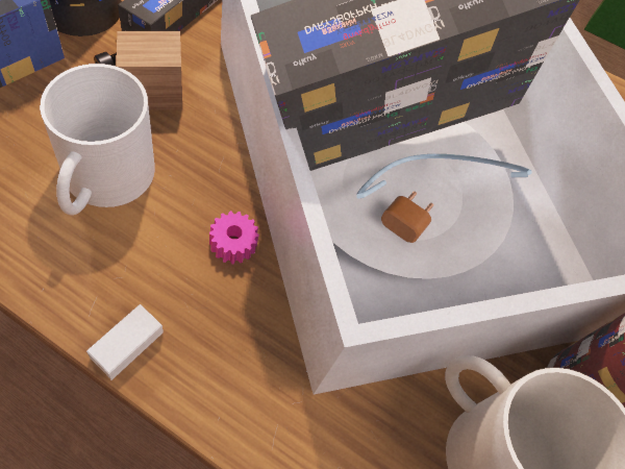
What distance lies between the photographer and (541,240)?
1.964ft

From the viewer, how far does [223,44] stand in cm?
64.7

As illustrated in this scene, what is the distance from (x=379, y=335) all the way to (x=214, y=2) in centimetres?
47.6

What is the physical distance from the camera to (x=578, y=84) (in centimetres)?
56.6

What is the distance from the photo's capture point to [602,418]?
0.435 m

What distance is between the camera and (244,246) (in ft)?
1.713

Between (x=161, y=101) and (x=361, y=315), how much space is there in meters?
0.291

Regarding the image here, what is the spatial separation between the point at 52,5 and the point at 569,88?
51.8 cm

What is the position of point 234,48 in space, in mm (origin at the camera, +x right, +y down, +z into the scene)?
(-77, -184, 588)

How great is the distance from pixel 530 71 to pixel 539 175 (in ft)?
0.528

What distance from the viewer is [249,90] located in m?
0.551

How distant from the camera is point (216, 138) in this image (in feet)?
1.966

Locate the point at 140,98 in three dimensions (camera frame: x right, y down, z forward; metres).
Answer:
(-0.151, -0.119, 0.511)

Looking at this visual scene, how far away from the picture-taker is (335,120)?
47.7cm

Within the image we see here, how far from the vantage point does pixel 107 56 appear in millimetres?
597

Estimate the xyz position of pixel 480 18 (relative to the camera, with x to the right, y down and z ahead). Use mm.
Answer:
(110, -142, 408)

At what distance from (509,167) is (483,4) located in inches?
5.99
